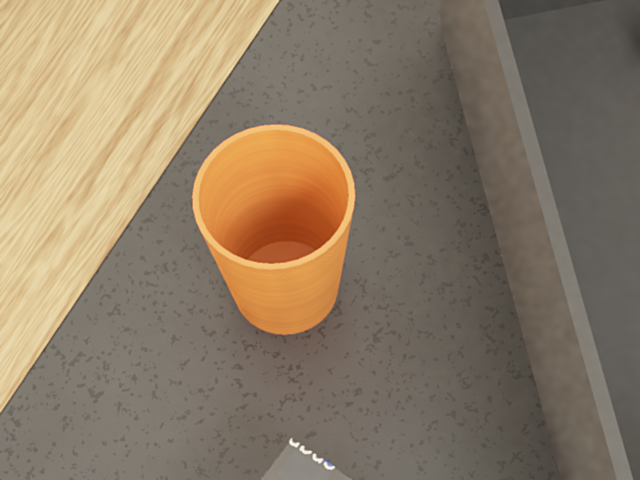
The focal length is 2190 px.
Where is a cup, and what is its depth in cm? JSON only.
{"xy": [276, 221], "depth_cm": 120.8}
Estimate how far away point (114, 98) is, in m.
2.349
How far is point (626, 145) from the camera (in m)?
1.244
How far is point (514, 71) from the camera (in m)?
1.075
